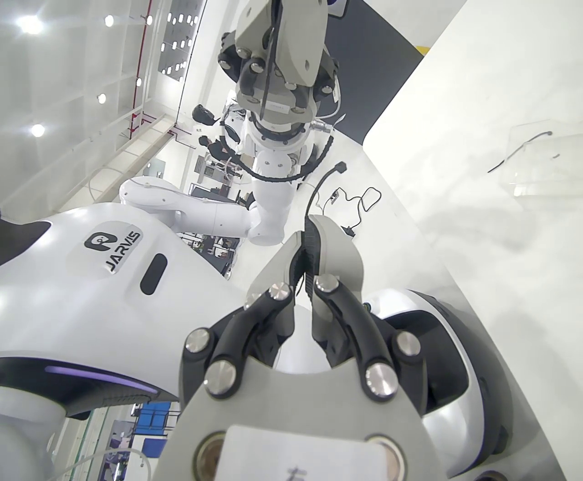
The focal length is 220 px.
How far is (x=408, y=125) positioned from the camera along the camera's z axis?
0.553m

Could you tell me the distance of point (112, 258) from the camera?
26.0cm

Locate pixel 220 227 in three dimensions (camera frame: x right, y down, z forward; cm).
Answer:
(-20.6, -0.8, 55.0)

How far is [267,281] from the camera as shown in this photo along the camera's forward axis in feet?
0.305

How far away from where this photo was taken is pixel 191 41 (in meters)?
4.557

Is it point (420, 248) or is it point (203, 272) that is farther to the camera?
point (420, 248)

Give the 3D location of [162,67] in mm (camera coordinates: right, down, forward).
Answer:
(-3319, -3838, 4853)

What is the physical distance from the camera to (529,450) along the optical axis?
20.75 inches

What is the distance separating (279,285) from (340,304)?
0.081 feet

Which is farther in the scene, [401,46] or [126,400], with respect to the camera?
[401,46]

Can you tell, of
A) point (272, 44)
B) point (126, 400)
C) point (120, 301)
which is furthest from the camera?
point (126, 400)

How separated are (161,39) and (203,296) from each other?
6564mm

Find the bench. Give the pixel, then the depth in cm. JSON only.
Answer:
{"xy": [478, 113], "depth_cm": 40.0}

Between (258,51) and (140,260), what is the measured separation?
297mm

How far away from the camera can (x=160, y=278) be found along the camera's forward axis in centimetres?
31.2

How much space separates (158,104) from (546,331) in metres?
7.382

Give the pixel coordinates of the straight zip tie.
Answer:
(269,77)

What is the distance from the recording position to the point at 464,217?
362 mm

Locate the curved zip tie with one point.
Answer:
(321, 179)

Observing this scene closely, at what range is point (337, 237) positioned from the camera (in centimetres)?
10.6
